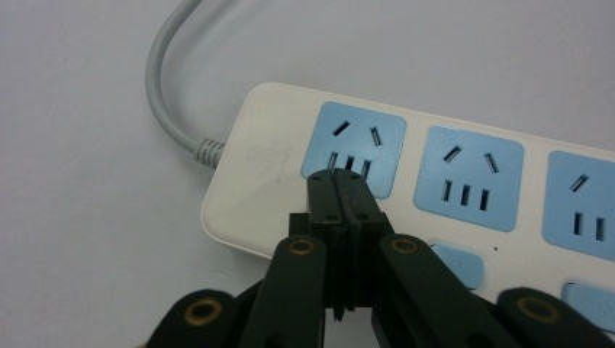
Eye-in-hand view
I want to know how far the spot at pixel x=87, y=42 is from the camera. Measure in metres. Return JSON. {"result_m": 0.194}
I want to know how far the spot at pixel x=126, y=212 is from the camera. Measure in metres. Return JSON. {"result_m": 0.155}
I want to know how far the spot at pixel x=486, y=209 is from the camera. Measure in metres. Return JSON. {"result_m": 0.107}
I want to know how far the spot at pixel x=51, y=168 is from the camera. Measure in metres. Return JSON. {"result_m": 0.167}
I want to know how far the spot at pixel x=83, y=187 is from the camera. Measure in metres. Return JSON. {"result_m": 0.161}
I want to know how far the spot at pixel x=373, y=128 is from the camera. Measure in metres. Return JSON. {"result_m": 0.122}
